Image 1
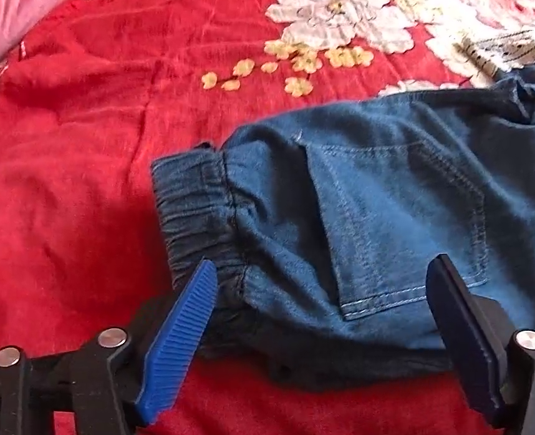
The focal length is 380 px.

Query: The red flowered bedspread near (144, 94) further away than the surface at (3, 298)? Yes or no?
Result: Yes
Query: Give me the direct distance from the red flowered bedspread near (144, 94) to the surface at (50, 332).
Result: 8.2 inches
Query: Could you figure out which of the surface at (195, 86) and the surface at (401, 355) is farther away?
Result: The surface at (195, 86)
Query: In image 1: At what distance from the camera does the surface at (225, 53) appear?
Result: 12.9 inches
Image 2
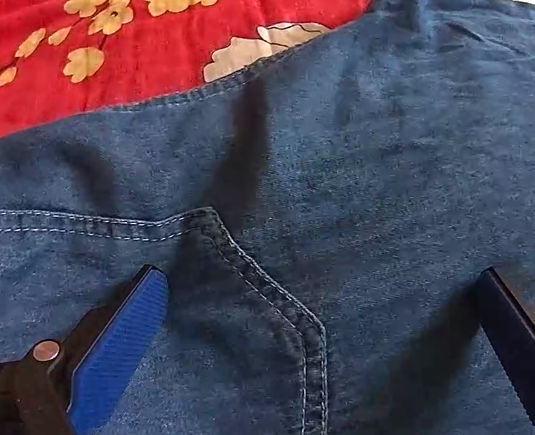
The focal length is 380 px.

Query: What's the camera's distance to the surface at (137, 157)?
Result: 4.5 inches
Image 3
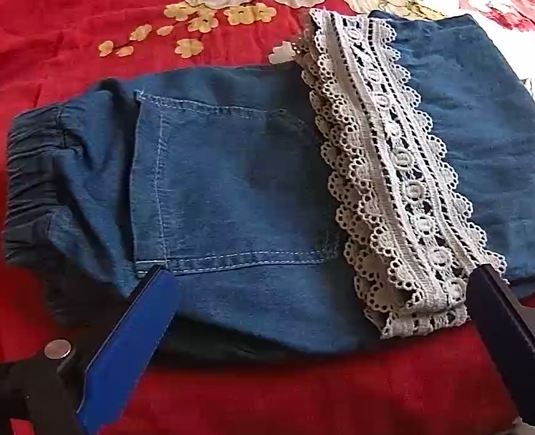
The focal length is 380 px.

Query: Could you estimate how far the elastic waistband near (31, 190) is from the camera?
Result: 6.2 inches
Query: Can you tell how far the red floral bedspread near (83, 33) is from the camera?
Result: 11.3 inches
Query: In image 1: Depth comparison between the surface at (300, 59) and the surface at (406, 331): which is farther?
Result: The surface at (300, 59)
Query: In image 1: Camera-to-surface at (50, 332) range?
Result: 7.3 inches
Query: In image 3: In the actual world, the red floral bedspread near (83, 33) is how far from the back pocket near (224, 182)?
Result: 8.7 inches
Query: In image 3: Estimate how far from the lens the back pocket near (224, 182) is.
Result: 7.8 inches
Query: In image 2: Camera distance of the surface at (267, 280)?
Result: 4.1 inches
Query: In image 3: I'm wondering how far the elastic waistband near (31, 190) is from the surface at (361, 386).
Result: 7.1 inches
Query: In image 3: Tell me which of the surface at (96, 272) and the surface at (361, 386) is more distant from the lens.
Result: The surface at (361, 386)
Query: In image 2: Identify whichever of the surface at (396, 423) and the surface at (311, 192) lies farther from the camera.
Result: The surface at (311, 192)
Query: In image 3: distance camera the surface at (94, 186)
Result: 6.5 inches
